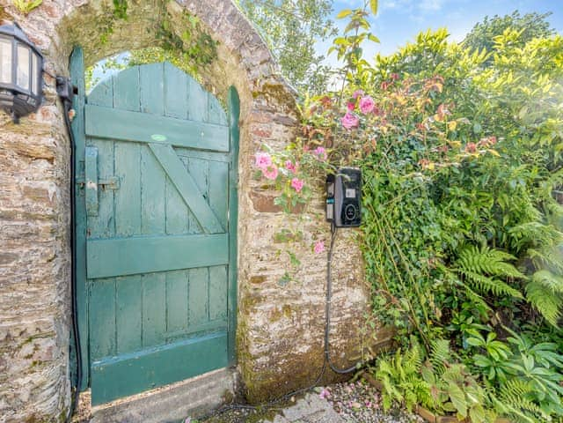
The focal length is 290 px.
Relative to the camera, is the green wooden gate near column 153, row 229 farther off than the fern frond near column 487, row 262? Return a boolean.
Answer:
false
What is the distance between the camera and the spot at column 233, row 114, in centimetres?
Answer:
Its depth is about 176.1 centimetres.
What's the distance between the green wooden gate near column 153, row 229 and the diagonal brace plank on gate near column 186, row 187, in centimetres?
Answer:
approx 28.8 centimetres
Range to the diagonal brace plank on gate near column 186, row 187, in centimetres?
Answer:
I'd say 163.0 centimetres.
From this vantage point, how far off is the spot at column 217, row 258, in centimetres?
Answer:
That's 172.6 centimetres.
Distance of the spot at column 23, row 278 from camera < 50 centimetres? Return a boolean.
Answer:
false
